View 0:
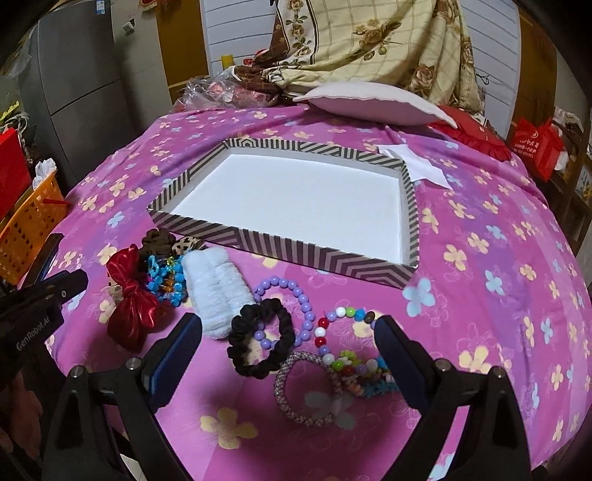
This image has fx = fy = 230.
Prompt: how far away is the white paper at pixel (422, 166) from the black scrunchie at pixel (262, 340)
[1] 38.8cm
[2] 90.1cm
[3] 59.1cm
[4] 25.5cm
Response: [1]

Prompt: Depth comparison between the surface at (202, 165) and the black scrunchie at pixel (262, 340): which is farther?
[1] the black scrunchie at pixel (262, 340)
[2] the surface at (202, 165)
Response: [2]

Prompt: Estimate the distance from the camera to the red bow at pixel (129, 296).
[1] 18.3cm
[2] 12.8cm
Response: [1]

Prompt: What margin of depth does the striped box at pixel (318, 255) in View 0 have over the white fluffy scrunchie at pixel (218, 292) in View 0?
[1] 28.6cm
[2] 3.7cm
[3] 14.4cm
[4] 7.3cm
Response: [2]

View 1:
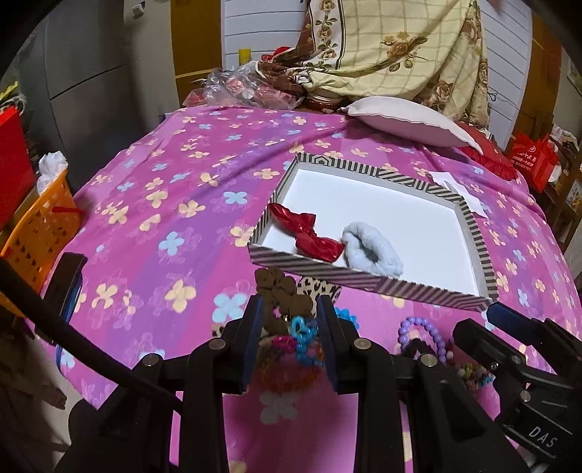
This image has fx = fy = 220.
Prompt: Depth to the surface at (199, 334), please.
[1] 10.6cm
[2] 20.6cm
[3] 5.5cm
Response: [2]

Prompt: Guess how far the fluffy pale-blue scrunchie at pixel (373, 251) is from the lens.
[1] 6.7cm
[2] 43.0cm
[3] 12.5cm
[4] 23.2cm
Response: [4]

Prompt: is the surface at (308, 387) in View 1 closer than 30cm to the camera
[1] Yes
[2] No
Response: [1]

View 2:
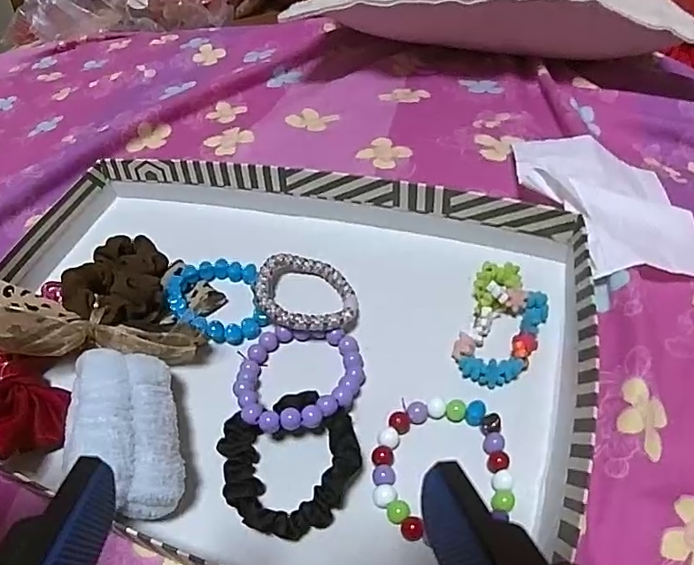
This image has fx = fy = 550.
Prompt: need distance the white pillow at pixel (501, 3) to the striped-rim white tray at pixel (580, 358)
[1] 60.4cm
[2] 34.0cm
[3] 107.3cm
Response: [2]

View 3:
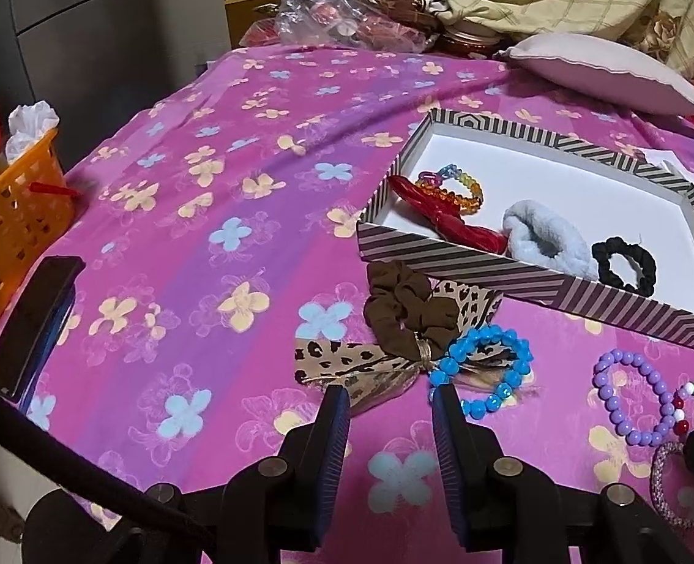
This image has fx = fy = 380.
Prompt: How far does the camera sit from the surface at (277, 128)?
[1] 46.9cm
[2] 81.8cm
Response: [1]

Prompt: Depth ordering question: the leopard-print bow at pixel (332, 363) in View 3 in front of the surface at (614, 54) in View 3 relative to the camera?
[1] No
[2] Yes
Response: [2]

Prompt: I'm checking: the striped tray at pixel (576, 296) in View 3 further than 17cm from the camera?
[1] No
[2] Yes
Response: [2]

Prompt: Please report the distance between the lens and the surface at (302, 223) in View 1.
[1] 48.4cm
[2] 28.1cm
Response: [2]

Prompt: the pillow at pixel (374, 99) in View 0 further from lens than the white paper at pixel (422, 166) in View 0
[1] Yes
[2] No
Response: [1]

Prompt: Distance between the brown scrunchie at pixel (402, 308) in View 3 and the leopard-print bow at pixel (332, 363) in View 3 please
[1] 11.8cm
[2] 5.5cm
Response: [2]

